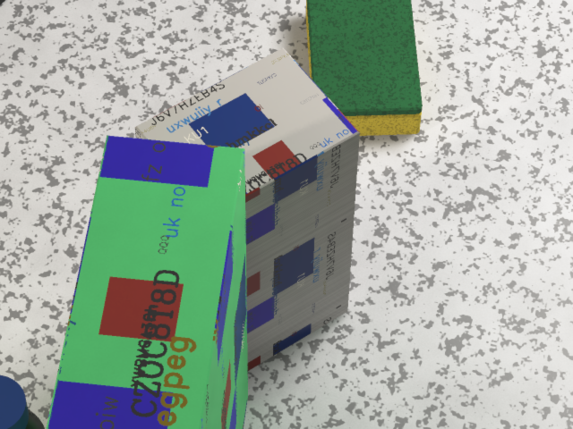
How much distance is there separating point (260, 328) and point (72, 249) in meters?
0.133

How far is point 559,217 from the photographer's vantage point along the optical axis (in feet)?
3.586

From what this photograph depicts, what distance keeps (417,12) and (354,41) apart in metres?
0.065

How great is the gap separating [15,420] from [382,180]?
0.312m

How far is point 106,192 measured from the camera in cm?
82.9

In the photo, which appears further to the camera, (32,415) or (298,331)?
(298,331)

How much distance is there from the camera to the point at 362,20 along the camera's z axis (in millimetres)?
1140

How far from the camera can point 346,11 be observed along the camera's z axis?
114.4cm

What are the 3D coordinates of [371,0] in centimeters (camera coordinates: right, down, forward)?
(5.0, -12.6, 114.8)

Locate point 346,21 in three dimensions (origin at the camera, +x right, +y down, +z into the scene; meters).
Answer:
(0.035, -0.113, 1.139)

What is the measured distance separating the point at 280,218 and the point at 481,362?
16.7cm

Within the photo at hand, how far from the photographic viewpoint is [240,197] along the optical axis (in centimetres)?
84.7

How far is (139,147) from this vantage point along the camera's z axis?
0.843 metres

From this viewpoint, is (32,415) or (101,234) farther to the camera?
(32,415)

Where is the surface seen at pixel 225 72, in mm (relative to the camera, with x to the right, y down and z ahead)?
(-36, -84, 1150)

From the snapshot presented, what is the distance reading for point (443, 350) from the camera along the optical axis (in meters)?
1.043

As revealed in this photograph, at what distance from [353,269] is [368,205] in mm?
44

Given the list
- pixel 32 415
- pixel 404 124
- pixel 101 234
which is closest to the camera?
pixel 101 234

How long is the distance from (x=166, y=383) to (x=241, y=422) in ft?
0.724

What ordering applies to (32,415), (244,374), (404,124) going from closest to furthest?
(32,415) → (244,374) → (404,124)

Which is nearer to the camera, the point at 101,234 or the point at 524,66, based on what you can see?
the point at 101,234

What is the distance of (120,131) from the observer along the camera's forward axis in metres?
1.124

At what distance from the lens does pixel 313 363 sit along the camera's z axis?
103.8cm
